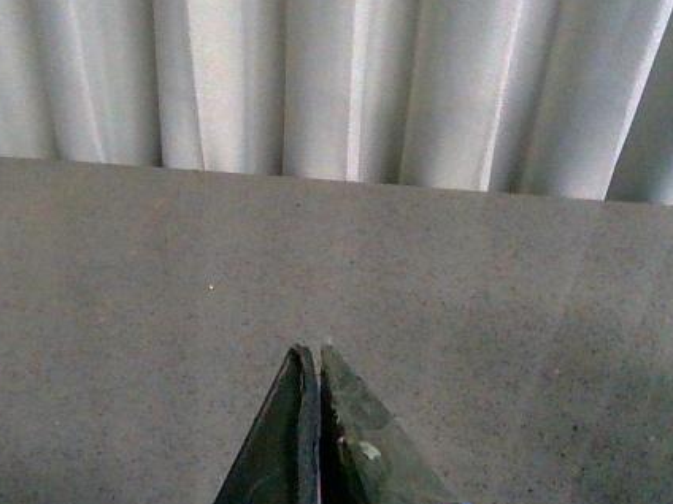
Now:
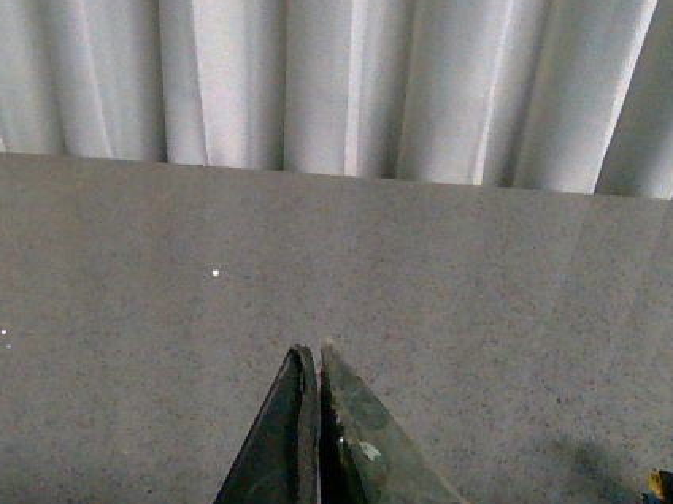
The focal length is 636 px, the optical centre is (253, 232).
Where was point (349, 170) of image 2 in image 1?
[351, 175]
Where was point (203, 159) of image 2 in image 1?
[200, 163]
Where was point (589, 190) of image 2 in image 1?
[600, 197]
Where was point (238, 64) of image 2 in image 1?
[236, 66]
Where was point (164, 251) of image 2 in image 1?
[158, 263]
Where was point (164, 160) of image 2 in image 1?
[159, 165]
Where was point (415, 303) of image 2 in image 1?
[420, 320]
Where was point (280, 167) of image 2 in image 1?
[279, 172]
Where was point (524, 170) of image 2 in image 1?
[533, 175]
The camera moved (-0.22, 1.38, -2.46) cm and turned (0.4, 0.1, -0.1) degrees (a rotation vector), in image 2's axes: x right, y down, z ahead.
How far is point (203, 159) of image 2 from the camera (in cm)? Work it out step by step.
Match in image 1: (200, 163)
Lens distortion: small
Corrected for the turn = (200, 163) rotated by (-0.4, -0.1, 0.1) degrees = (199, 167)
Disparity in y = 167 - 159 = 8 px, too small to triangulate
Estimated depth ≈ 70.3 cm
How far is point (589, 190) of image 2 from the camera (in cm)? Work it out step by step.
Match in image 1: (600, 197)
Lens distortion: small
Corrected for the turn = (600, 197) rotated by (-0.4, -0.1, 0.1) degrees = (598, 202)
Disparity in y = 202 - 190 = 12 px
Pixels from centre = 202 - 232 = -30 px
Depth = (focal length * move down - pixels from centre * move ahead) / disparity = (636 * 1.38 - (-30) * (-2.46)) / 12 = (877.68 - 73.8) / 12 = 803.88 / 12 = 67.0 cm
